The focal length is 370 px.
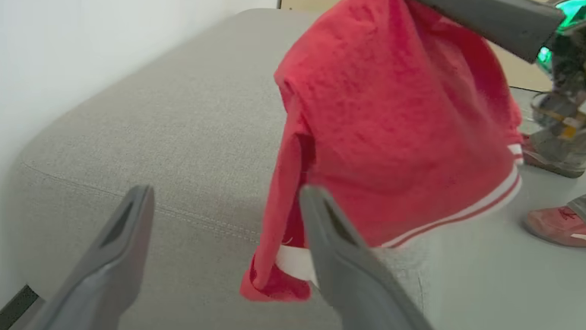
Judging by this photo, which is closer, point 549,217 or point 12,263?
point 12,263

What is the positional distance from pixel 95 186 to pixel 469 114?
15.22 inches

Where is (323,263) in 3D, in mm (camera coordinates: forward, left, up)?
(88, -7, -22)

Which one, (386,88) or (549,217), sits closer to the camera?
(386,88)

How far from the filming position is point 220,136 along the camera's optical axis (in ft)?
1.582

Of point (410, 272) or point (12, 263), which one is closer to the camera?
point (410, 272)

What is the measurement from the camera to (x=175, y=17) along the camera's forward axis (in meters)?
0.865

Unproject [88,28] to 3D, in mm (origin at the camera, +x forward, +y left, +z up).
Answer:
(582, 347, 233)

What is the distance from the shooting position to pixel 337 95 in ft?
0.700

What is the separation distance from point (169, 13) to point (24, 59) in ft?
1.404

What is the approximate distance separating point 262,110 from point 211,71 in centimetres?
17.2

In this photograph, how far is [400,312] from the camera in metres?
0.068

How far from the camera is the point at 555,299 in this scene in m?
0.867

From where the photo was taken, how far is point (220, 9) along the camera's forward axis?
3.725ft

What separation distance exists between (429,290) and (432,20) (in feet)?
1.007

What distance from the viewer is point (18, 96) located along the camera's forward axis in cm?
48.2

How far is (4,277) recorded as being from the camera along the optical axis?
0.554 meters

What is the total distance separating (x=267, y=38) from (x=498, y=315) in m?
0.752

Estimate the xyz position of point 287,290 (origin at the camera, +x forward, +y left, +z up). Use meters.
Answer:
(0.297, 0.004, -0.097)

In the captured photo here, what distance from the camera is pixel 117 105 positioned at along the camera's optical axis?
529 millimetres

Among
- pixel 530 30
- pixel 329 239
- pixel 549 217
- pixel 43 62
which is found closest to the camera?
pixel 329 239

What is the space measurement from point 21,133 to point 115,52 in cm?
25.1

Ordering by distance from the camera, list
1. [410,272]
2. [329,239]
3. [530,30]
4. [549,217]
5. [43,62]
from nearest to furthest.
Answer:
[329,239], [530,30], [410,272], [43,62], [549,217]
